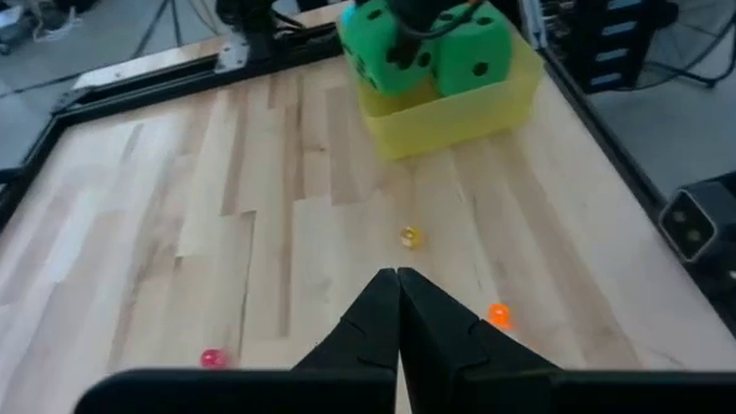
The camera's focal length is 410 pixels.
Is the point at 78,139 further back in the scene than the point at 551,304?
yep
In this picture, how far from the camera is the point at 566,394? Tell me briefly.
3.6 cm.
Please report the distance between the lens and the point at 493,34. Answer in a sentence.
It's 43.1 cm away.
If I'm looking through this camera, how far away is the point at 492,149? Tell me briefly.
Maybe 43.3 cm.
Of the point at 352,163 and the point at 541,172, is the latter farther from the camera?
nope
